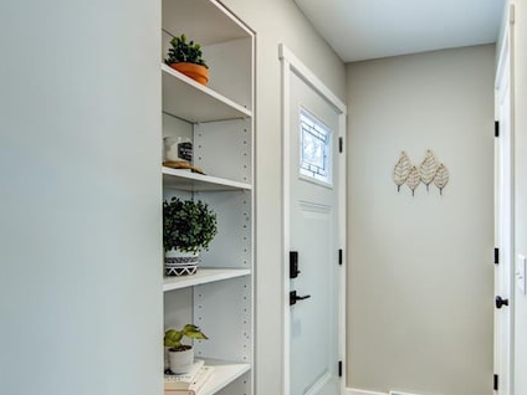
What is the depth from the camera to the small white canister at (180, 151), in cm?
143.3
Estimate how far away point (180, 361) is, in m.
1.470
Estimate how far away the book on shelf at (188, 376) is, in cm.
141.9
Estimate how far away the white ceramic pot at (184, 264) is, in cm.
137.9
